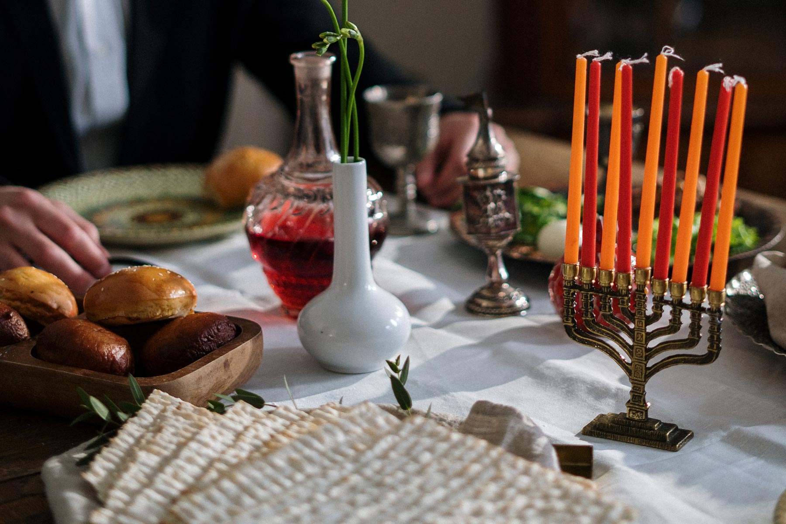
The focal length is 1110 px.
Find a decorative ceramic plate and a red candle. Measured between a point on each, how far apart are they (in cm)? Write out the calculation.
Decorative ceramic plate: at (146, 205), depth ≈ 130.5 cm
Red candle: at (669, 174), depth ≈ 72.7 cm
Difference in the image plane ≈ 47.1 cm
Depth difference = 130.5 - 72.7 = 57.8 cm
Distance = √(difference in the image plane² + depth difference²) = √(47.1² + 57.8²) = 74.6 cm
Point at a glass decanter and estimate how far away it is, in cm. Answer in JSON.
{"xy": [305, 197], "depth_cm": 96.5}
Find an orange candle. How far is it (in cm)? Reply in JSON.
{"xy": [652, 163], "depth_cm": 72.7}
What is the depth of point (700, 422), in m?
0.79
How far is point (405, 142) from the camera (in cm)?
126.1
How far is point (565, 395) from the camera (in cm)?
82.8
